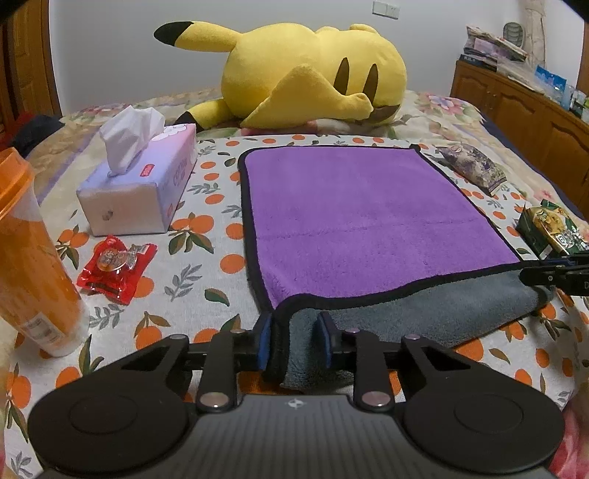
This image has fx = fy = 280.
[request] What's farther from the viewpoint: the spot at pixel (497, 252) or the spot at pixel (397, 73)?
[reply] the spot at pixel (397, 73)
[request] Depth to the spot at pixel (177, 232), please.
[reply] 23.8 cm
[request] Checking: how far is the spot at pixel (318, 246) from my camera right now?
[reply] 23.1 cm
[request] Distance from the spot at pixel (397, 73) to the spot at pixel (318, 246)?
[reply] 45.5 cm
